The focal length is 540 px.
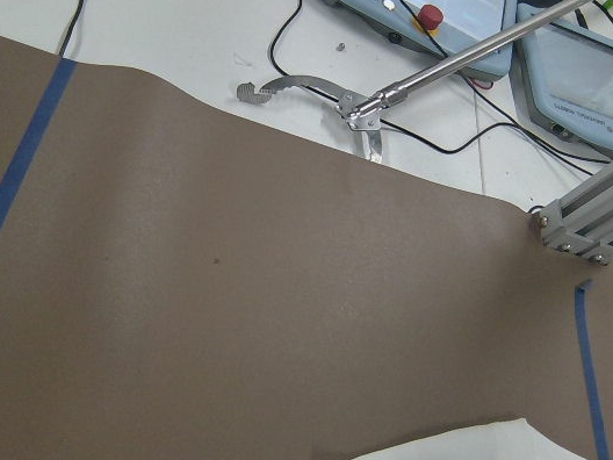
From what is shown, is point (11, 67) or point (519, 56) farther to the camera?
point (519, 56)

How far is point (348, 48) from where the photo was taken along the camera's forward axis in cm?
64.1

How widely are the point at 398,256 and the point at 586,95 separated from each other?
0.512m

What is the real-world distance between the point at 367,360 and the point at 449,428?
2.52 inches

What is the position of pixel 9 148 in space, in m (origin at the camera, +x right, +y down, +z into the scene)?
(-0.168, -0.046, 0.307)

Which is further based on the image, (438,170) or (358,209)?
(438,170)

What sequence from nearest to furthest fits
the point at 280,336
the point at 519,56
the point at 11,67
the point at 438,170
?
the point at 280,336
the point at 11,67
the point at 438,170
the point at 519,56

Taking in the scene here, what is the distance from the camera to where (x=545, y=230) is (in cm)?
42.9

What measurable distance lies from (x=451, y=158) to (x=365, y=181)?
0.832 ft

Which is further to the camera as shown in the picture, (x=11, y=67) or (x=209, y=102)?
(x=209, y=102)

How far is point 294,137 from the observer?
15.40 inches

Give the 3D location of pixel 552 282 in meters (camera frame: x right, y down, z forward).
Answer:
(0.188, 0.041, 0.415)

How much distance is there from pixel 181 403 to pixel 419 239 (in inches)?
7.97

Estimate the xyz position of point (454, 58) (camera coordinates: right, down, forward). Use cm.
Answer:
(17.1, -19.7, 63.2)

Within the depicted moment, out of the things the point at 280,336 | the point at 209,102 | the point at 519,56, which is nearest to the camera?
the point at 280,336

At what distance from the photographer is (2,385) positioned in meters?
0.247

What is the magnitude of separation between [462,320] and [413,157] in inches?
10.43

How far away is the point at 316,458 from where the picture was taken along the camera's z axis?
0.283 metres

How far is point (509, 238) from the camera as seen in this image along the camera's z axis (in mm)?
421

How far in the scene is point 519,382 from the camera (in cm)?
35.7

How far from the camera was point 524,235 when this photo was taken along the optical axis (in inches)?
16.86

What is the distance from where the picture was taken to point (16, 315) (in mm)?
264

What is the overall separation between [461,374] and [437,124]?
1.191 ft
